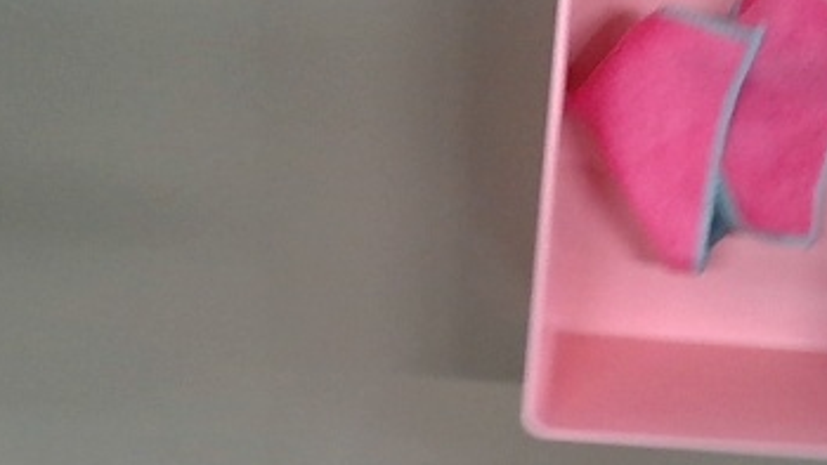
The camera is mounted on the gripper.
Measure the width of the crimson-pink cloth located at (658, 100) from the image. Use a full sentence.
Edge to edge, the crimson-pink cloth located at (658, 100) spans 7.7 centimetres.
